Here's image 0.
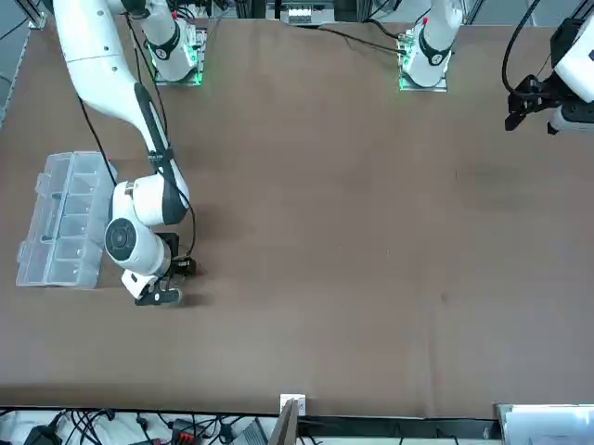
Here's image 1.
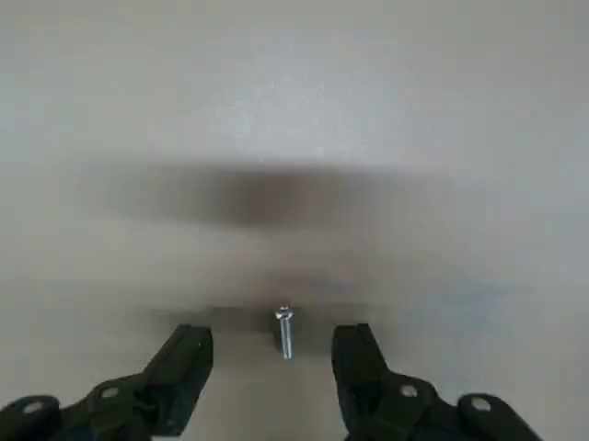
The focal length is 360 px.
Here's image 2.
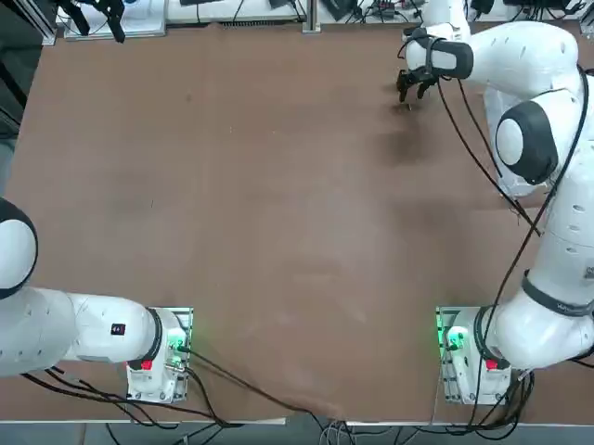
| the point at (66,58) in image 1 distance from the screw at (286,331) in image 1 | 6.6 inches |
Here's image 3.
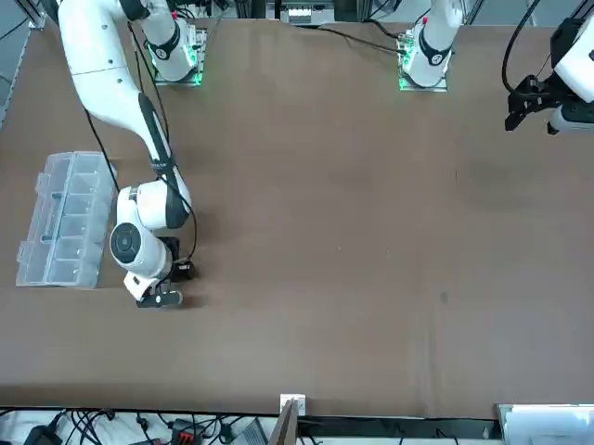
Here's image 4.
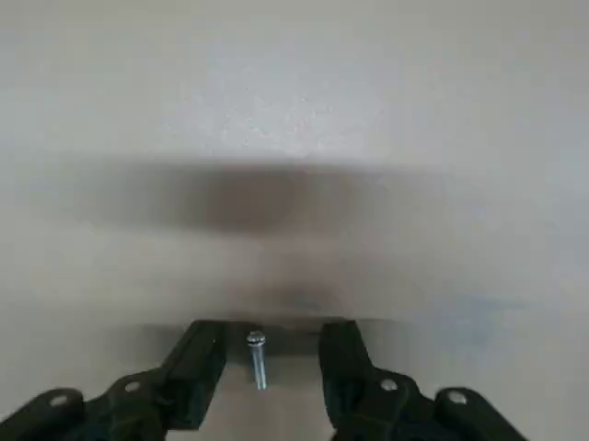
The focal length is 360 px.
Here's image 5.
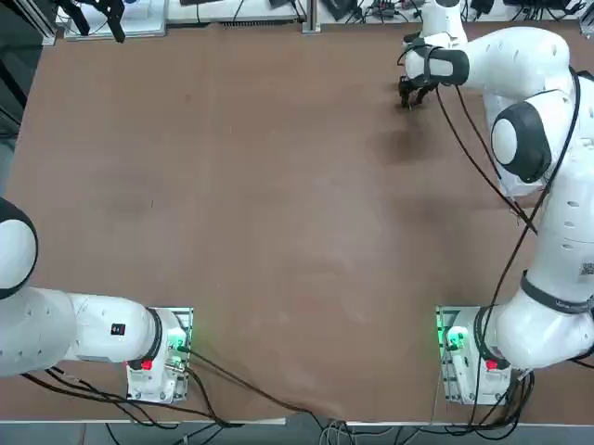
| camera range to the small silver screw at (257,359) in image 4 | 6.3 inches |
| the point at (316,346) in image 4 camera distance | 6.5 inches |
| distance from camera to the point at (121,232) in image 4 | 6.0 inches |
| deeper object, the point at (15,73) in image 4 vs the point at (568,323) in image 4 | The point at (568,323) in image 4 |
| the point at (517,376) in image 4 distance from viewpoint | 6.8 inches |
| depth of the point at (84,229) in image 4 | 6.0 inches |
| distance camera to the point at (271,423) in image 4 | 6.7 inches |
